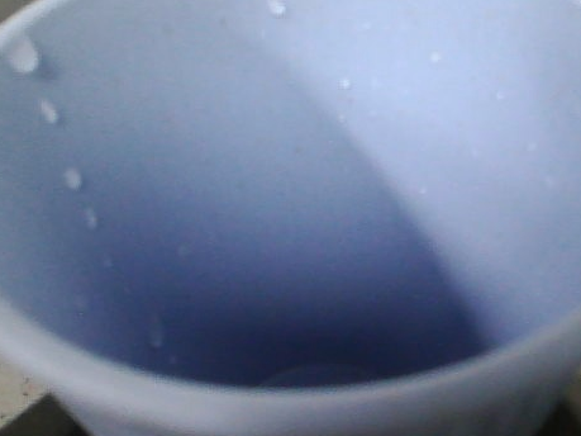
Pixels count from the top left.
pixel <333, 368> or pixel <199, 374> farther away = Pixel <333, 368>.
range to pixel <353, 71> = 0.11 m.
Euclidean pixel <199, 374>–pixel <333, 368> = 0.07 m.
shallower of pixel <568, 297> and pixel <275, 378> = Pixel <568, 297>.
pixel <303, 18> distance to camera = 0.10 m.
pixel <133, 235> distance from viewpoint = 0.11 m.
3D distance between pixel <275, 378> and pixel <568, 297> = 0.09 m.
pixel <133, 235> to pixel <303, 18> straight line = 0.05 m.
